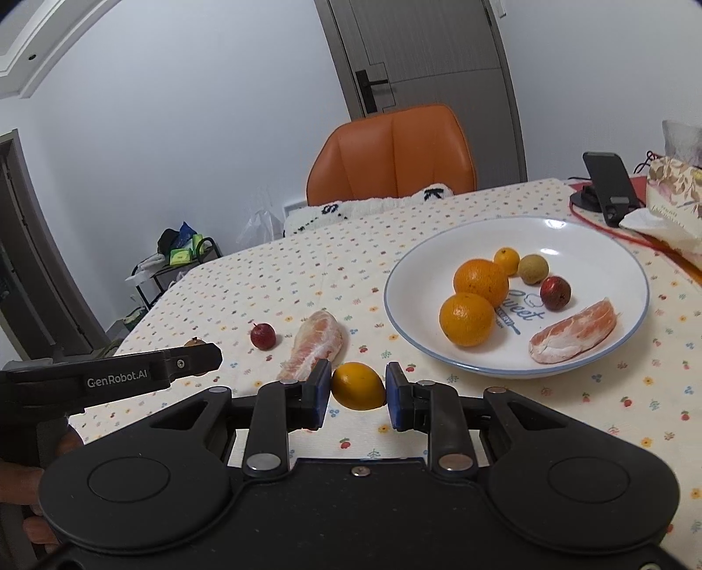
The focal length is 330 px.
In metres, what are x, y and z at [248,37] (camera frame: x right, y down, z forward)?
(-0.593, -1.334, 1.277)

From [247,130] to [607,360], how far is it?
183.4cm

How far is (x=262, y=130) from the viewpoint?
1.558 meters

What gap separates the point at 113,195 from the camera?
5.615 feet

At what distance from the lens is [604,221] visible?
0.318m

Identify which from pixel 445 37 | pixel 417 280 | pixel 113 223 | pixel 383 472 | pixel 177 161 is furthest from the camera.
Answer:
pixel 113 223

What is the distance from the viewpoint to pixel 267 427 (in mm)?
69

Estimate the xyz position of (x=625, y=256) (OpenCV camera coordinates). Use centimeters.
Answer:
(21.0, -2.6, 19.7)

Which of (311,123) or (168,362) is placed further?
(311,123)

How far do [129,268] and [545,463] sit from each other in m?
2.642

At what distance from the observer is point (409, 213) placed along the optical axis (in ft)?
1.644

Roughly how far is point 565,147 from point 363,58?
3.432ft

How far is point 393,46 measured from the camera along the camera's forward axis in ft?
4.286

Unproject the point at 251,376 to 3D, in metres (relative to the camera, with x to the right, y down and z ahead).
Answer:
(-0.095, 0.076, 0.266)

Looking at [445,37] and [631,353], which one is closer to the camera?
[631,353]

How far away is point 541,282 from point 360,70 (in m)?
1.576

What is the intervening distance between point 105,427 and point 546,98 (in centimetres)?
168.0

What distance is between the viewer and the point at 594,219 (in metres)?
0.326

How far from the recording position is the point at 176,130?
60.09 inches

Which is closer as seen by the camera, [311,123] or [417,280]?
[417,280]

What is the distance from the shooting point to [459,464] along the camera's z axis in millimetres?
55

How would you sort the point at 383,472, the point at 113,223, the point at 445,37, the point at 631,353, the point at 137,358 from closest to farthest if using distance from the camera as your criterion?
the point at 383,472 < the point at 137,358 < the point at 631,353 < the point at 445,37 < the point at 113,223

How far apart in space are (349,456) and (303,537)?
0.152 meters
